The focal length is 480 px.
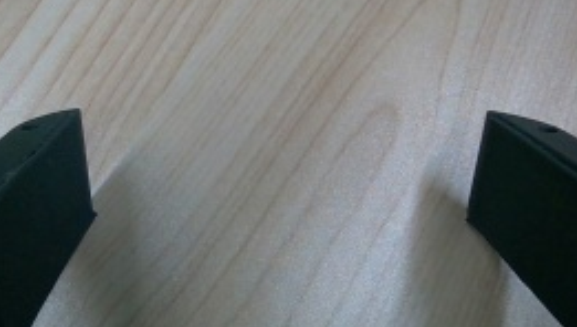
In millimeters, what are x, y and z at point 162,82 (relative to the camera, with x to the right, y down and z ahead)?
(-30, -19, 112)

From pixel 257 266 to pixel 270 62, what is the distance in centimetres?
4.9

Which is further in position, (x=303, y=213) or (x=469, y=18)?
(x=469, y=18)

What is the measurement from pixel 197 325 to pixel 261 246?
0.064ft

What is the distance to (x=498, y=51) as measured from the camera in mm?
123

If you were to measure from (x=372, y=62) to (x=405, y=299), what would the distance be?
0.181ft

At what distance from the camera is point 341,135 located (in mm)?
110

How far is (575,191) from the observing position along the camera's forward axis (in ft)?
0.243

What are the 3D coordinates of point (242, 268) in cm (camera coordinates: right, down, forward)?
(-1.0, 2.1, 9.7)

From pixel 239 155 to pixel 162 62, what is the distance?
3.1 centimetres

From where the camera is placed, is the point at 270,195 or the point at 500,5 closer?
the point at 270,195

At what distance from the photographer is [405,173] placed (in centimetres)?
10.8

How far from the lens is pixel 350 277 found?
0.098m

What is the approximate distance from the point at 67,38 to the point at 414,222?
0.093 metres

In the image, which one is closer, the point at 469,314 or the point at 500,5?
the point at 469,314

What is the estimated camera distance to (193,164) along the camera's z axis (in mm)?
105

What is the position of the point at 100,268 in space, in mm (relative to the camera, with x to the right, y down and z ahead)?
(-38, 21, 94)

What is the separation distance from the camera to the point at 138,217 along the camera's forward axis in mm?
99

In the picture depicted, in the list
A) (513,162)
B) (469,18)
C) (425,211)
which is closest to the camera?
(513,162)

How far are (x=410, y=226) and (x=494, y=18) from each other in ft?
0.205

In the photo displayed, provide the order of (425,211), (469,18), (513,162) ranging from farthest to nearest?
(469,18) > (425,211) > (513,162)

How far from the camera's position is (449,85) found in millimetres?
118

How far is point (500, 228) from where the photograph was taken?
9.0 cm
